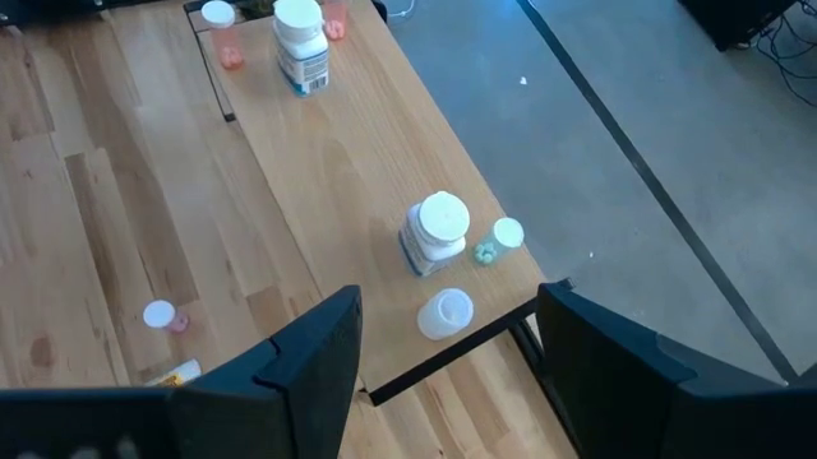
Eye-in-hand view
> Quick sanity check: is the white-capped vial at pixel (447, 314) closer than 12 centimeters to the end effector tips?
no
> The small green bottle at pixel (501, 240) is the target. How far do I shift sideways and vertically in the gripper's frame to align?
right 5.8 centimeters, down 7.2 centimeters
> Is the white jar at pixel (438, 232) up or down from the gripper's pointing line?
down
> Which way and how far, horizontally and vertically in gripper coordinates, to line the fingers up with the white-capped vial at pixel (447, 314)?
right 1.2 centimeters, down 11.1 centimeters
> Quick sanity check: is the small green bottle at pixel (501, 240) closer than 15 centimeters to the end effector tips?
no
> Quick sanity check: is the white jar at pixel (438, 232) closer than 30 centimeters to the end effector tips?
yes
